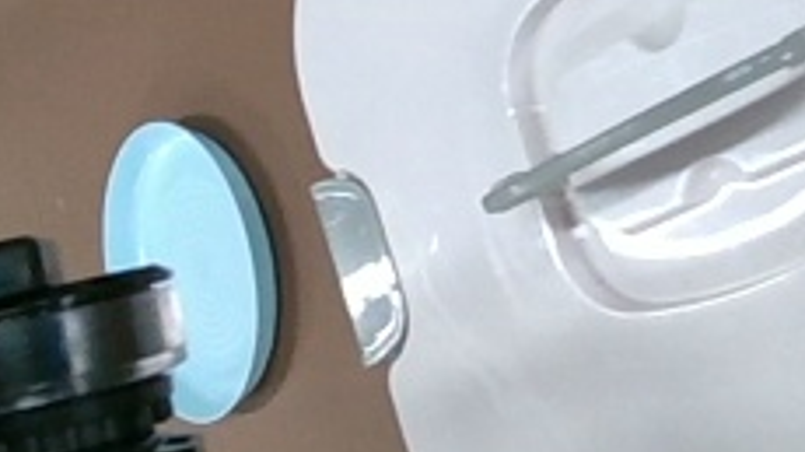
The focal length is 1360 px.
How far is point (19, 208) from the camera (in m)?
1.021
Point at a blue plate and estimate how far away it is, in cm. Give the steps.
Location: (187, 215)
Edges: (136, 132), (255, 390)
Size in pixels = sqrt((255 - 136)^2 + (390 - 132)^2) = 284 px
Real size ≈ 18.0 cm
Distance = focal length * real size / size in pixels = 1360 * 18.0 / 284 = 86.2 cm
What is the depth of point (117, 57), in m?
0.884
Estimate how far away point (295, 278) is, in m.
0.765
